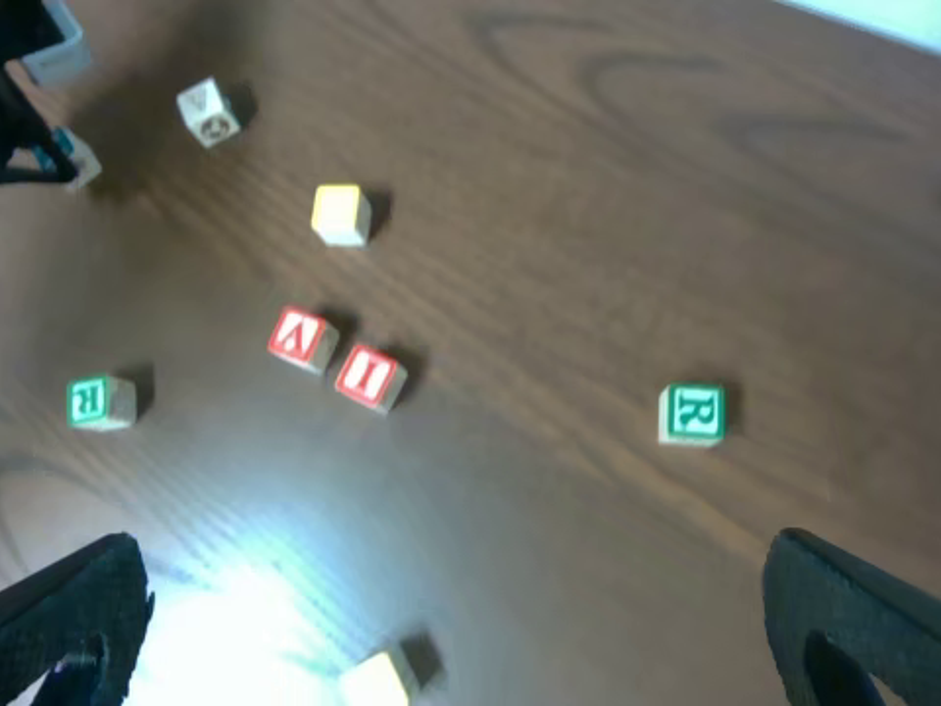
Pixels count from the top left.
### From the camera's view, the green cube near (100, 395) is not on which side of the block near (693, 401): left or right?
right

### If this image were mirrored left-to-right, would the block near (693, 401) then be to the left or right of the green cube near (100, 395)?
left

